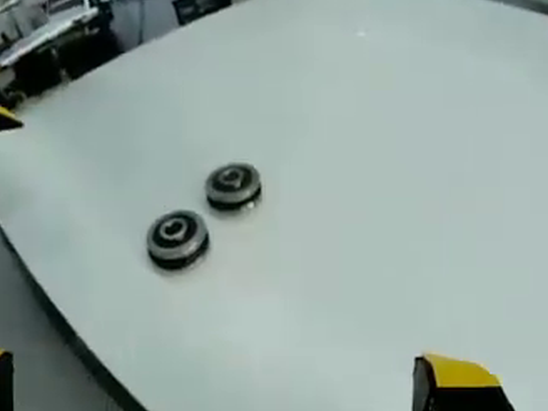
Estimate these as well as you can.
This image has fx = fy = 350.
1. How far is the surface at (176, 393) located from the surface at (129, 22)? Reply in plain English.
Best guess: 2491 mm.
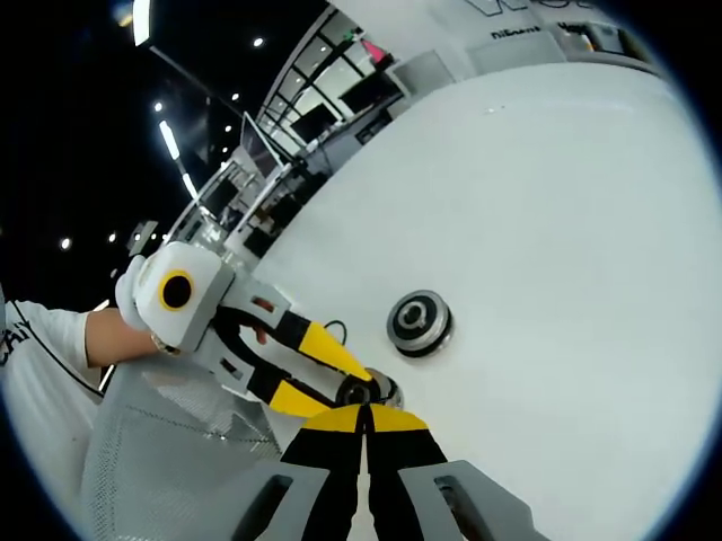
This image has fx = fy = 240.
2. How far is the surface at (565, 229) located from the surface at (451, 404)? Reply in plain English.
Best guess: 141 mm.
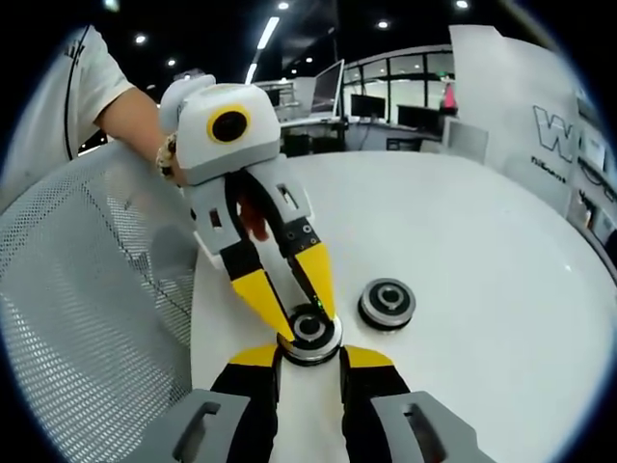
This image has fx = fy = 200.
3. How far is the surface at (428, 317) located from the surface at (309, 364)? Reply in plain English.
Best guess: 100 mm.
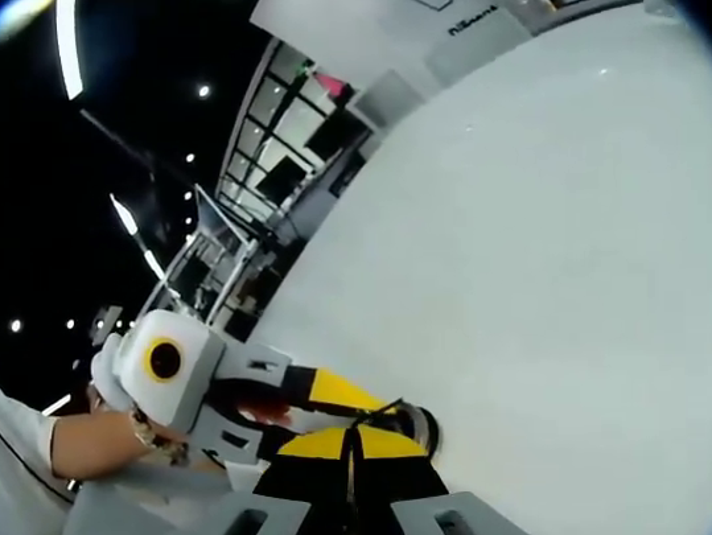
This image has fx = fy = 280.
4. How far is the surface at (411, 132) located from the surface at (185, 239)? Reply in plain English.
Best guess: 5555 mm.
